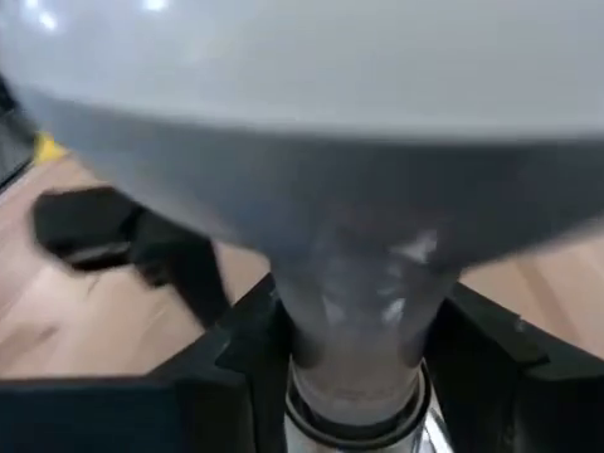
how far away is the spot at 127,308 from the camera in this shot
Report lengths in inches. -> 9.6 inches.
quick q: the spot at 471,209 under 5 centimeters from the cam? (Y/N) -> Y.
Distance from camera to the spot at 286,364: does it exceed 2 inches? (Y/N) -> Y.
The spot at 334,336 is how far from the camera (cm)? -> 7.2 centimeters.
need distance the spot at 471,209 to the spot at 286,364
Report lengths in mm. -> 63 millimeters.
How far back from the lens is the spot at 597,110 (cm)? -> 3.5 centimeters.
